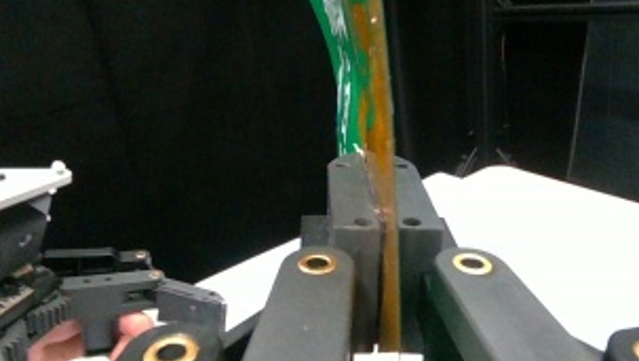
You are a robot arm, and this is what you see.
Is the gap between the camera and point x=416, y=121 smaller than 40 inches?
Nope.

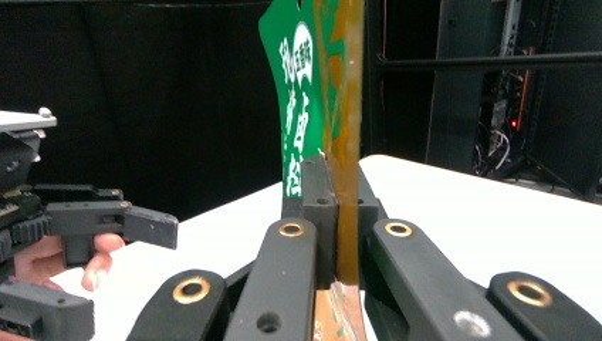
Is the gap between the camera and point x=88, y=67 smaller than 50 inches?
Yep.

